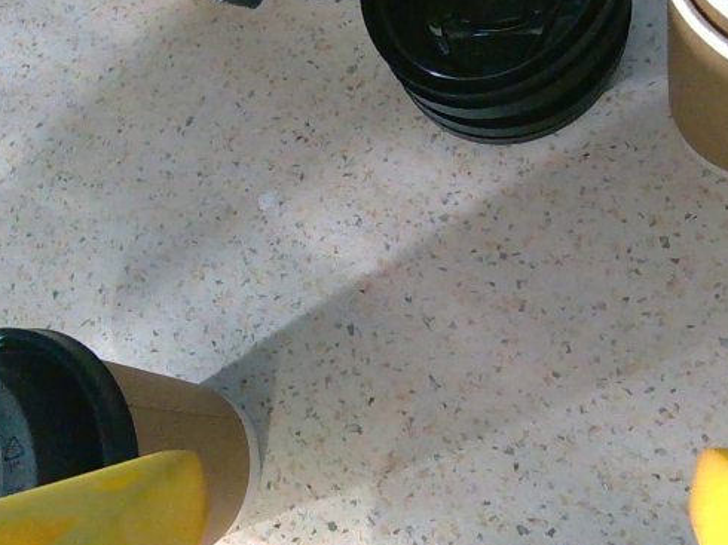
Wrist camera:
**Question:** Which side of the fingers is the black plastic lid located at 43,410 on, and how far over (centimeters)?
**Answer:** Left: 9.9 centimeters

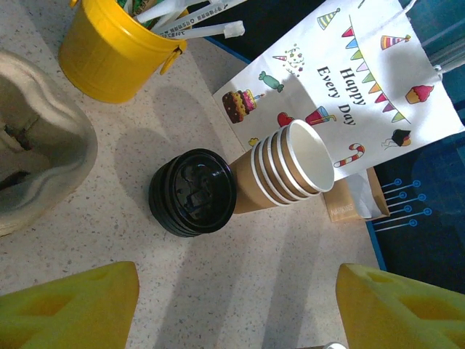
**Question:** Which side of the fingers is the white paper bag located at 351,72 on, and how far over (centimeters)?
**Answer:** Right: 14.0 centimeters

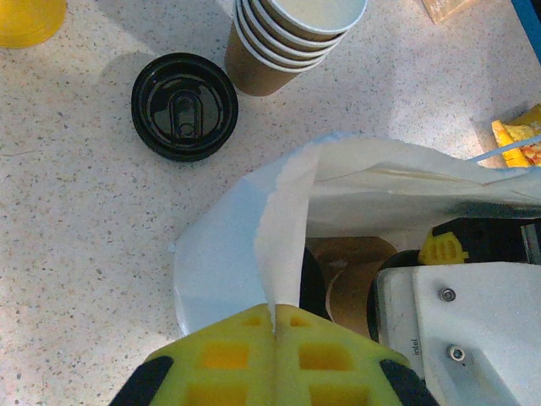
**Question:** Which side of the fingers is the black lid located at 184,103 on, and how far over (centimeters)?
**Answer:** Left: 8.3 centimeters

